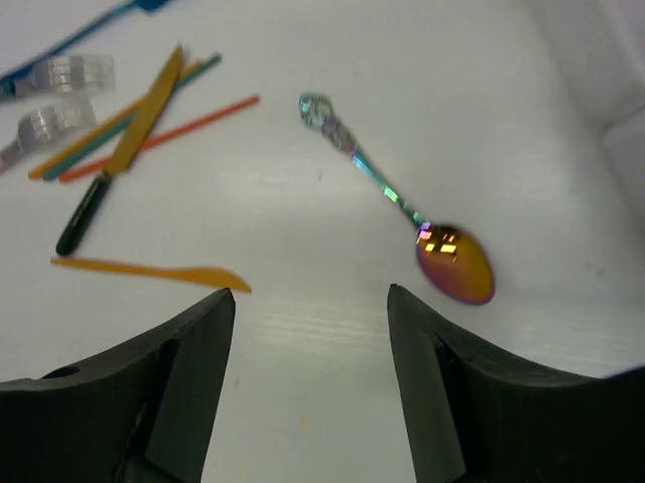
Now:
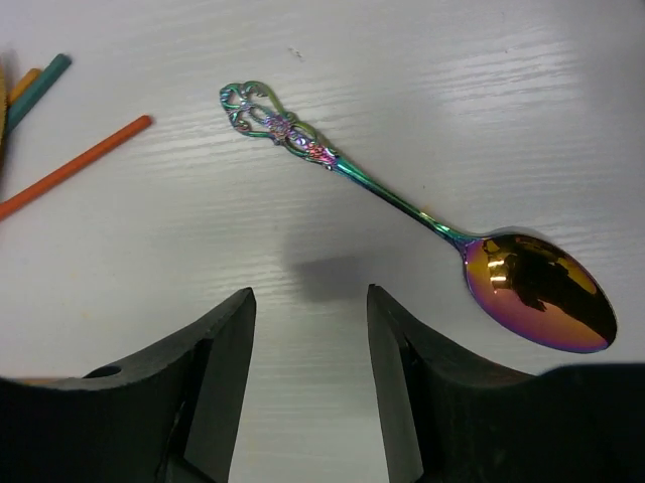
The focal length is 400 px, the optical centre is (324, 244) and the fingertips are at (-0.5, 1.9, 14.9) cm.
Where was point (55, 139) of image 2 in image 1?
[197, 102]
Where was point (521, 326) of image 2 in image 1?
[445, 287]
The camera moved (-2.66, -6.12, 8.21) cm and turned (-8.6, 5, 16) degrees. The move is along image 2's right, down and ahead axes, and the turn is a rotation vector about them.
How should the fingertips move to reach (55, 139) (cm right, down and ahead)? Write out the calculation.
Match in image 1: (197, 102)
Lens distortion: small
With the camera's turn undone = (197, 102) rotated by (8.6, -5, -16) degrees = (101, 75)
Disparity in y = 75 - 139 = -64 px
Pixels from centre = 75 - 244 = -169 px
Depth = (focal length * move down - pixels from centre * move ahead) / disparity = (400 * (-6.12) - (-169) * 8.21) / (-64) = (-2448 - (-1387.49)) / (-64) = -1060.51 / (-64) = 16.6 cm
Right of the camera = (x - centre x) * depth / focal length = (55 - 324) * 16.6 / 400 = -11.2 cm
Down from the camera = (y - centre y) * depth / focal length = (139 - 244) * 16.6 / 400 = -4.4 cm
From the fingertips = (right, down, depth) - fingertips = (-11.2, -4.4, 16.6) - (-0.5, 1.9, 14.9) = (-10.7, -6.3, 1.7) cm
Would the fingertips close on that exact spot? no
